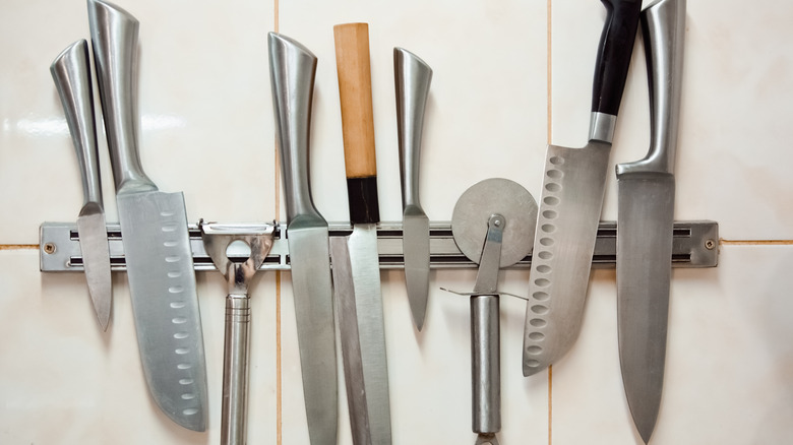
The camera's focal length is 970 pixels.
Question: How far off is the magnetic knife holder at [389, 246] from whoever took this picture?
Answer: 27 in

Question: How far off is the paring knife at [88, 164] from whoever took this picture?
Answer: 27 in

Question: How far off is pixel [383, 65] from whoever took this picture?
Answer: 28 in

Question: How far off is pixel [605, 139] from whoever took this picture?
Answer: 27 in

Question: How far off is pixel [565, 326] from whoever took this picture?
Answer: 27 in

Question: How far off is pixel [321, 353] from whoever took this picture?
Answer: 27 in

